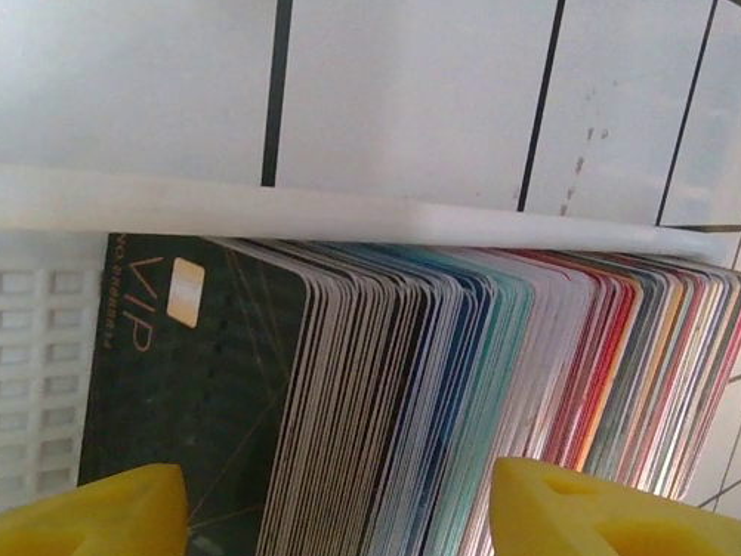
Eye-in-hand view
> If a robot sorting these two by position mixed up its rule and ordered them right-to-left instead of left-to-right, which comes first, the credit cards near 471,404 or the dark VIP card near 182,388?
The credit cards
> Which half of the photo, left or right, would you crop off to keep the dark VIP card near 182,388?
Right
